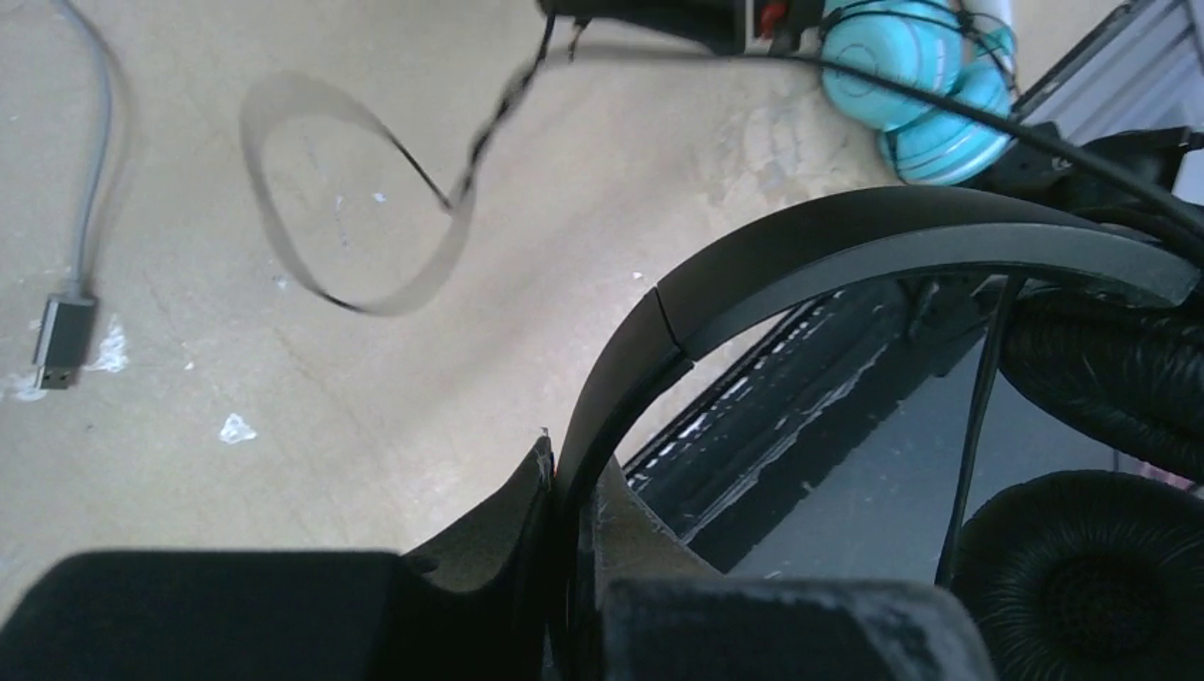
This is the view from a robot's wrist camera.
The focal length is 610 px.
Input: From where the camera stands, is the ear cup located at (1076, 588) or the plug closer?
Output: The ear cup
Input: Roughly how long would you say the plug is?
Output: 4.6 cm
